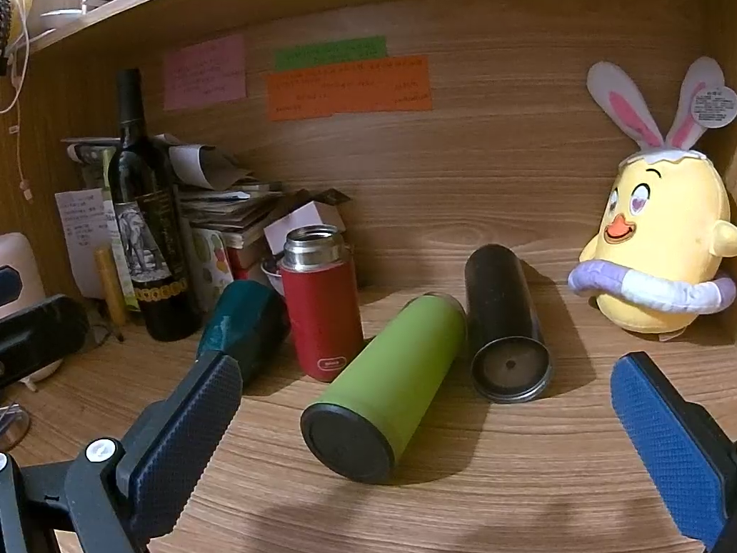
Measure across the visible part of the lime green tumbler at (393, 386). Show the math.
Real size ≈ 6.1 cm
Edges: (359, 353), (423, 415)
Apparent size = √((423 − 359)² + (415 − 353)²) = 89 px
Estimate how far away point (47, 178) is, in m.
0.412
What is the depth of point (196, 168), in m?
0.437
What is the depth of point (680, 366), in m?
0.339
